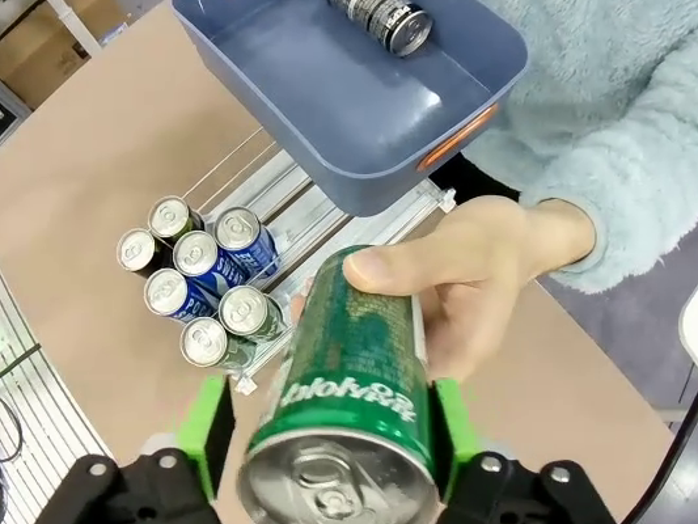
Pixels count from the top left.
Query: What's the depth of pixel (x=415, y=511) in this frame? Roughly is fine.
Result: Approximately 105 millimeters
Query: What's the depth of the blue plastic tub at (x=296, y=84) in this frame? Roughly is fine.
Result: Approximately 419 millimeters
Query: What's the depth of the black can at (x=375, y=5) in this frame? Roughly is fine.
Result: Approximately 379 millimeters
Query: What's the depth of pixel (x=682, y=208) in this frame? Roughly is fine.
Result: Approximately 317 millimeters
Query: What's the depth of pixel (x=510, y=229) in this frame? Roughly is fine.
Result: Approximately 234 millimeters
Query: What's the depth of pixel (x=622, y=186) in this frame? Roughly is fine.
Result: Approximately 295 millimeters
Query: Estimate how far from the lens pixel (x=616, y=287) is. Roughly is fine.
Result: Approximately 1525 millimeters
